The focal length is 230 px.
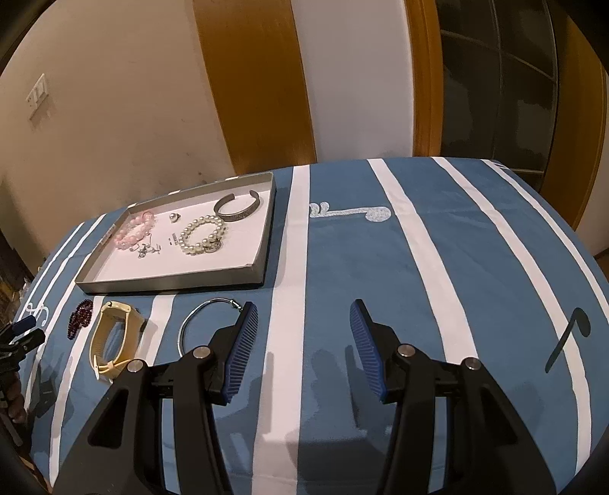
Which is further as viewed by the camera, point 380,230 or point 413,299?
point 380,230

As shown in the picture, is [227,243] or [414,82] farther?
[414,82]

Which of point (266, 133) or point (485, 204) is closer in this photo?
point (485, 204)

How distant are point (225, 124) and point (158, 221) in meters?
0.210

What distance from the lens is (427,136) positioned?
0.379 m

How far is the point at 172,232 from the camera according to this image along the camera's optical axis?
0.304 m

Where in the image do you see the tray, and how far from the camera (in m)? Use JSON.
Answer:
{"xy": [171, 284], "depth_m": 0.207}

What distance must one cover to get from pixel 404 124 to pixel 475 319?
375 millimetres

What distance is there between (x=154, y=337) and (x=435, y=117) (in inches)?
21.44

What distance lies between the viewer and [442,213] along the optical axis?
0.831ft

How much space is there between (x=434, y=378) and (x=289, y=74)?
0.421 metres

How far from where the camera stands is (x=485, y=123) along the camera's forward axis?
570mm

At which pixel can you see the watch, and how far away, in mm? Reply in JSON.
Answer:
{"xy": [114, 335], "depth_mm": 180}

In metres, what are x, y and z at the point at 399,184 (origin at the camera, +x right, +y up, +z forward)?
(0.140, 0.093, 0.317)

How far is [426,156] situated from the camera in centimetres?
40.7

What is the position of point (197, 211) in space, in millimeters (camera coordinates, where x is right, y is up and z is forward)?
(-167, 57, 338)

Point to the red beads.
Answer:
(80,316)

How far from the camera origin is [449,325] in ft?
0.496

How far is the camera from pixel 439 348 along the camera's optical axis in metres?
0.140

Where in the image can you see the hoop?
(198, 324)

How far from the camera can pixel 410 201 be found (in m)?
0.278
